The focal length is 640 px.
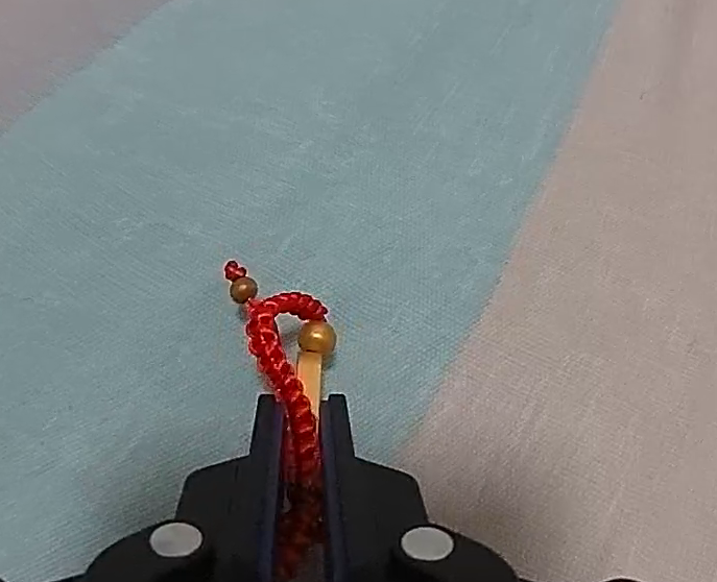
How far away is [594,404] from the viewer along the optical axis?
139mm

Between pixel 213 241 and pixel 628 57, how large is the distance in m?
0.161

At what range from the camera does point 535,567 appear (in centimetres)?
11.9

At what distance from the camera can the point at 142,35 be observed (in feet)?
0.654

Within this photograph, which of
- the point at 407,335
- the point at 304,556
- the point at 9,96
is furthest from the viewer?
the point at 9,96

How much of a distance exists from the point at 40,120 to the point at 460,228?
5.11 inches

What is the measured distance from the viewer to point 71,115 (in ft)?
0.582

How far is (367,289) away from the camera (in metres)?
0.151

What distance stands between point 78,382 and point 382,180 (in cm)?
9.2

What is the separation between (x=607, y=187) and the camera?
0.174 metres

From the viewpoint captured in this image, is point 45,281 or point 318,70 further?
point 318,70

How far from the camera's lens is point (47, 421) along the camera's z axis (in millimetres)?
128

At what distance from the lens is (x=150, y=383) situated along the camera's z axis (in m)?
0.134

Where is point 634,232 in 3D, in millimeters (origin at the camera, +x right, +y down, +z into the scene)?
(76, -15, 166)

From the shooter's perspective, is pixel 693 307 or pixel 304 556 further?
pixel 693 307

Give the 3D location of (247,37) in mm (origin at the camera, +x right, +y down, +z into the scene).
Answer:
(-36, -84, 200)

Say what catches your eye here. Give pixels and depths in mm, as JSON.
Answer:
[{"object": "gold tube bead", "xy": [310, 382], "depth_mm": 130}]

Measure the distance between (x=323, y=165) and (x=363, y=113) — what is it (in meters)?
0.024
